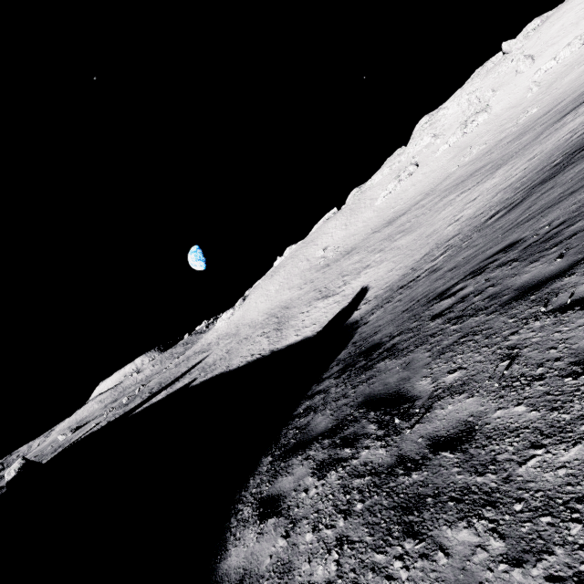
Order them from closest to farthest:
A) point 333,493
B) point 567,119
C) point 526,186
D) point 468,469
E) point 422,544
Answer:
point 422,544, point 468,469, point 333,493, point 526,186, point 567,119

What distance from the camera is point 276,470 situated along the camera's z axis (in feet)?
14.2

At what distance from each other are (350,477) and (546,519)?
172 cm

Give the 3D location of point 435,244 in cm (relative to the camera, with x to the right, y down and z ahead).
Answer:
(1220, -407, 2478)

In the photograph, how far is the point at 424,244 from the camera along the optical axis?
93.2 ft

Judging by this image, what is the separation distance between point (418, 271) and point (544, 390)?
19.3 m

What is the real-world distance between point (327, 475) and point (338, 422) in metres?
1.16

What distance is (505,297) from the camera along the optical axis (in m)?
4.38

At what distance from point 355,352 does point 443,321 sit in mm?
4321

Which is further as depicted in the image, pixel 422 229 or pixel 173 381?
pixel 173 381

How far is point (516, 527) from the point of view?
160 centimetres

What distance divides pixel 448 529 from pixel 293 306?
49837mm

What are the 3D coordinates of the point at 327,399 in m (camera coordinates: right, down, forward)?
(0.75, 2.28, 6.21)

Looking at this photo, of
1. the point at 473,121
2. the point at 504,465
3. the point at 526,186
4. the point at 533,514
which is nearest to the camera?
the point at 533,514

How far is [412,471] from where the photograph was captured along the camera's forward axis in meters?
2.48

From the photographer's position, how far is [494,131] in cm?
5134

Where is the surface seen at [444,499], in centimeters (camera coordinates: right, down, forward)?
(107, 145, 204)

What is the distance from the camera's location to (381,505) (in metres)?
2.35

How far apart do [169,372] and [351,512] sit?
8483 centimetres

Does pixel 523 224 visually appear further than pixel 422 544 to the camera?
Yes

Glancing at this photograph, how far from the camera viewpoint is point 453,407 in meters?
2.87

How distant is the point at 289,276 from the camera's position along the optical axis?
2926 inches

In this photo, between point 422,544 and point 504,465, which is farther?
point 504,465
